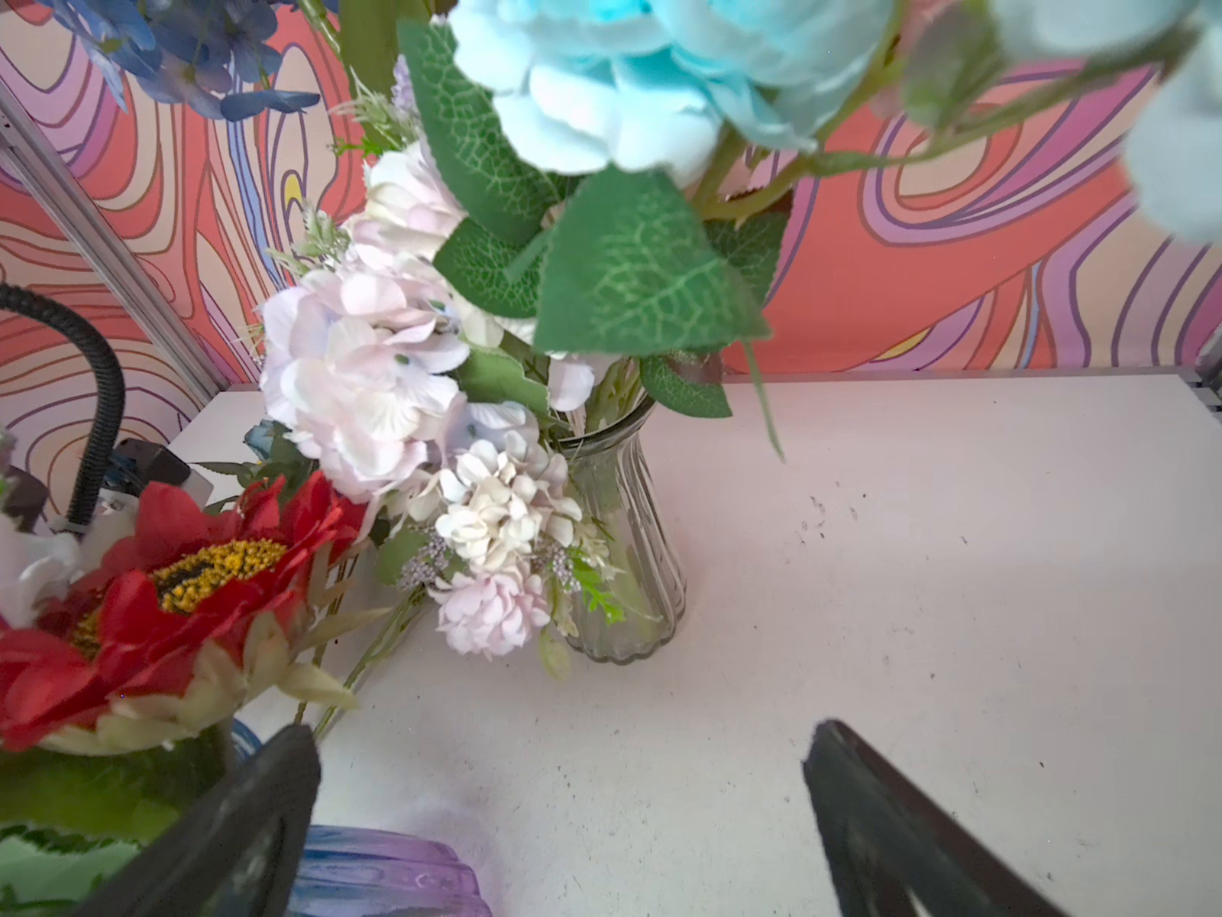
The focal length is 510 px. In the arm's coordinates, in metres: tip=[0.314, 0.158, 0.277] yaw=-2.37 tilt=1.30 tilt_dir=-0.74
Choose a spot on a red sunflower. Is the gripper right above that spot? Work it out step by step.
Red sunflower: at (176, 605)
Going straight down, the gripper lands: below the picture
Offset right in the picture ≈ -0.092 m
Offset up in the picture ≈ 0.035 m
Picture right, in the arm's axes = (cos(yaw), sin(yaw)) = (cos(-2.37), sin(-2.37)) = (-0.717, -0.697)
Picture up, in the arm's axes = (-sin(yaw), cos(yaw)) = (0.697, -0.717)
Move = offset right * picture right + offset up * picture up = -0.092 * (-0.717, -0.697) + 0.035 * (0.697, -0.717) = (0.090, 0.039) m
Target = tip + move = (0.314, 0.158) + (0.090, 0.039) = (0.404, 0.197) m
Length of the move = sqrt(0.090^2 + 0.039^2) = 0.098 m
Lined up (within 0.02 m)? 0.098 >= 0.02, so no
